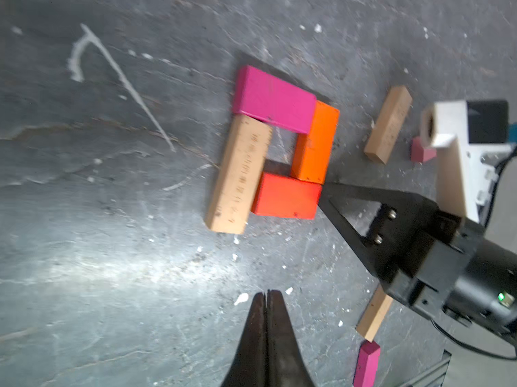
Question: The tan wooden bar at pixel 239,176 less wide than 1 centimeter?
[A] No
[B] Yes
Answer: [A] No

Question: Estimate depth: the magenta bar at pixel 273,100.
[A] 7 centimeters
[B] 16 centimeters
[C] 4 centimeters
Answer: [B] 16 centimeters

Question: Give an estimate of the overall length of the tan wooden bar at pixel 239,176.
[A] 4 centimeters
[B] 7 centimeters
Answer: [B] 7 centimeters

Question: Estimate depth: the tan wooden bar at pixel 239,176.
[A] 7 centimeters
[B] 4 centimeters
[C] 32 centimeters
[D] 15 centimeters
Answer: [D] 15 centimeters

